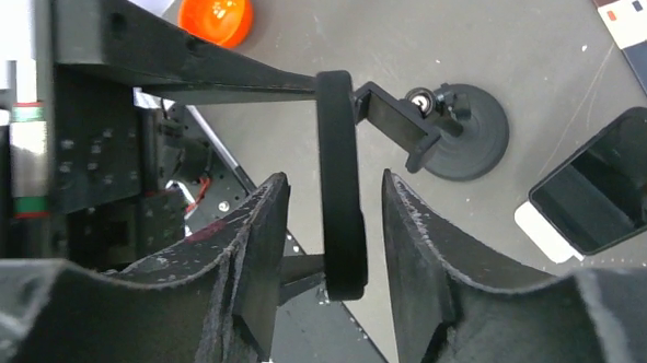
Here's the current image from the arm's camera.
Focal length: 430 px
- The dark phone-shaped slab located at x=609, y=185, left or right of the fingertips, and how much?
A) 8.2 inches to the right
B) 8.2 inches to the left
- A
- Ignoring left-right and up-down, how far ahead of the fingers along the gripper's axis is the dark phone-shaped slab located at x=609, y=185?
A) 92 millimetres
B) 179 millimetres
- A
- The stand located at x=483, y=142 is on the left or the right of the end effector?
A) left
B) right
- B
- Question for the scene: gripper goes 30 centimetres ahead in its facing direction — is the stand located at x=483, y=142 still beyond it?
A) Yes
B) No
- B
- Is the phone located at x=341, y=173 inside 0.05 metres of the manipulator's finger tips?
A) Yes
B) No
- A
